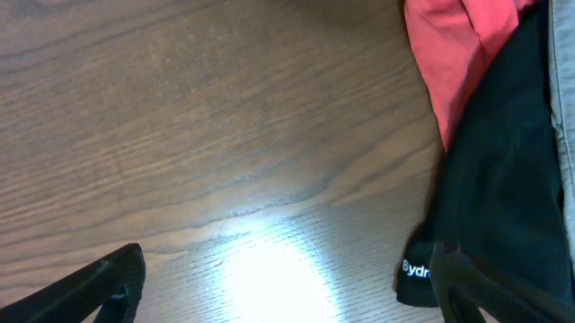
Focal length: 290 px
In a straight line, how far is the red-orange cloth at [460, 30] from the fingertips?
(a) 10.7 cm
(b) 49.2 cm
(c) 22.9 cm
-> (c)
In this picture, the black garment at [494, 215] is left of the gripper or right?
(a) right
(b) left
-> (a)
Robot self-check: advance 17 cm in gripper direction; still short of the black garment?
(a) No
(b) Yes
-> (a)
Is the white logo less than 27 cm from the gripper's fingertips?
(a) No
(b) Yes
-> (b)
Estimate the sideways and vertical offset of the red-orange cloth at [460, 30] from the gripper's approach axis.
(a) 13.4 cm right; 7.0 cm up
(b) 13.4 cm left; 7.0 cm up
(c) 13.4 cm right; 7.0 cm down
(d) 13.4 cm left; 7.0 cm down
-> (a)
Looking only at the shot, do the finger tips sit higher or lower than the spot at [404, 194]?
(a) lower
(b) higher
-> (a)
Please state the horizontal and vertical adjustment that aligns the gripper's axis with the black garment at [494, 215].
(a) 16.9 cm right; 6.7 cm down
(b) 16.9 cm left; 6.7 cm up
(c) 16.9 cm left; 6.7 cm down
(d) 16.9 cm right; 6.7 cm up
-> (a)
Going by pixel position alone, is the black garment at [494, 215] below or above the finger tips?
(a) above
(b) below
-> (a)
